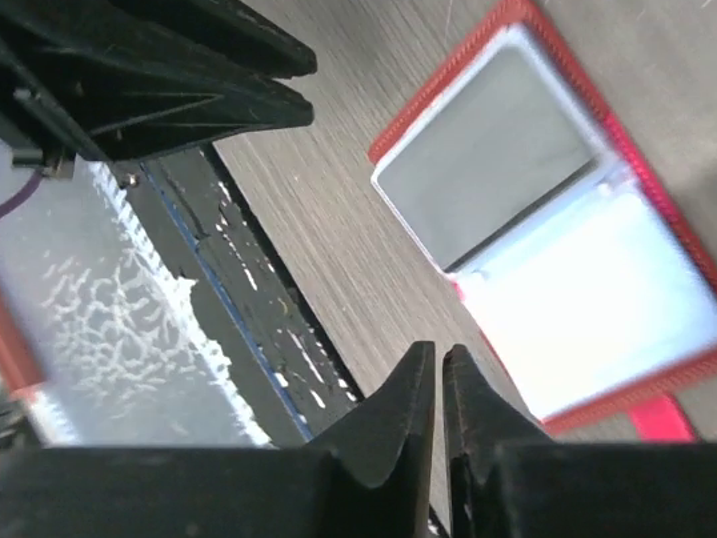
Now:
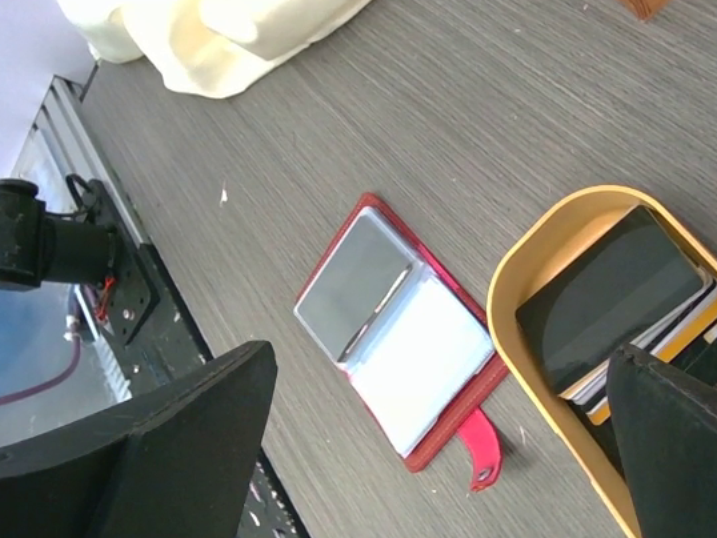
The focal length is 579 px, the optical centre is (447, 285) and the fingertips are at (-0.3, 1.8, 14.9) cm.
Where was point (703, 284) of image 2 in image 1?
out of view
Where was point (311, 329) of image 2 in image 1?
[399, 212]
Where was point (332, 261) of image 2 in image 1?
[445, 113]
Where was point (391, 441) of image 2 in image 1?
[518, 391]
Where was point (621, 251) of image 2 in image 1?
out of view
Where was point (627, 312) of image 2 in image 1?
out of view
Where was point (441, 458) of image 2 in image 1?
[594, 431]
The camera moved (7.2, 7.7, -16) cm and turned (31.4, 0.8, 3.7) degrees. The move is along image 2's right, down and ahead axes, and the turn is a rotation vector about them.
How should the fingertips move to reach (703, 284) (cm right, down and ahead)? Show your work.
In image 1: out of view, so can't triangulate
Depth ≈ 23.9 cm
Right of the camera = (x - centre x) × depth / focal length = (703 - 447) × 23.9 / 579 = 10.6 cm
Down from the camera = (y - centre y) × depth / focal length = (284 - 285) × 23.9 / 579 = 0.0 cm
Offset = (right, down, depth) - fingertips = (10.6, 0.0, 23.9) - (-0.3, 1.8, 14.9) = (10.9, -1.8, 9.0) cm
Between the fingers? no
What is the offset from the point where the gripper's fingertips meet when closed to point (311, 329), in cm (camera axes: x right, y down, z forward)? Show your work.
In image 1: (399, 212)
Lens distortion: small
With the camera's turn undone = (399, 212) rotated by (-31.4, -0.8, -3.7) degrees = (392, 549)
Parallax in y = 549 - 329 = 220 px
Pixels from centre = 549 - 285 = 264 px
Depth = (focal length × move down - pixels from centre × move ahead) / parallax = (579 × 7.7 - 264 × (-16)) / 220 = (4458.3 - (-4224)) / 220 = 8682.3 / 220 = 39.5 cm
Right of the camera = (x - centre x) × depth / focal length = (311 - 447) × 39.5 / 579 = -9.3 cm
Down from the camera = (y - centre y) × depth / focal length = (329 - 285) × 39.5 / 579 = 3.0 cm
Offset = (right, down, depth) - fingertips = (-9.3, 3.0, 39.5) - (-0.3, 1.8, 14.9) = (-9.0, 1.2, 24.6) cm
Between the fingers? no
